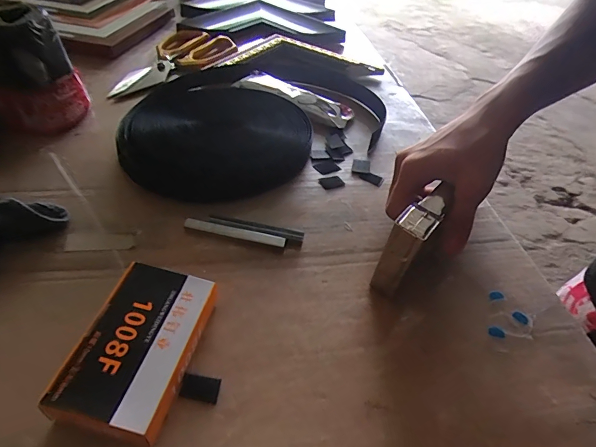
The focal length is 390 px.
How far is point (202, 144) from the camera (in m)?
0.431
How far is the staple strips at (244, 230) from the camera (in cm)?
34.6
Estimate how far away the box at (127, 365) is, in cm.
25.1
